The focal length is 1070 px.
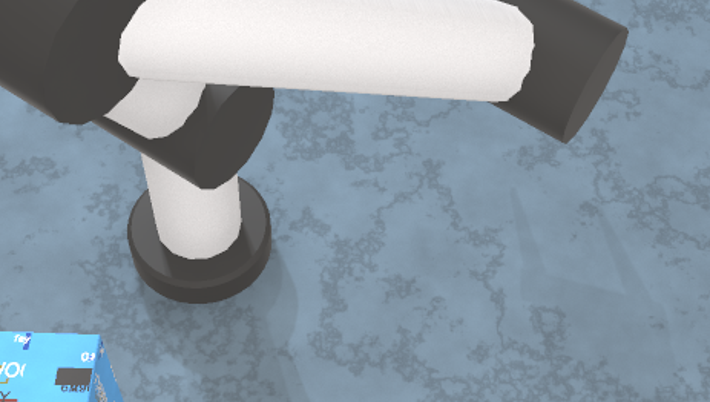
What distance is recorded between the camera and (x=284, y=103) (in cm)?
101.1

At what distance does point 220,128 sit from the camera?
72.0 centimetres

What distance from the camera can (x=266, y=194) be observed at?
954 millimetres

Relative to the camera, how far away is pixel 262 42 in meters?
0.60

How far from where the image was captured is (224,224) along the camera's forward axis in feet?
2.79

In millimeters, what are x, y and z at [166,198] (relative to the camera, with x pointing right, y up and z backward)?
(-140, 2, -808)

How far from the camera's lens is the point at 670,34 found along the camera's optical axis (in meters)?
1.08

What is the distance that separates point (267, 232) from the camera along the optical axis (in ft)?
2.93

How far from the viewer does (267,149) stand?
3.219ft

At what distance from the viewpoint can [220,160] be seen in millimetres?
746
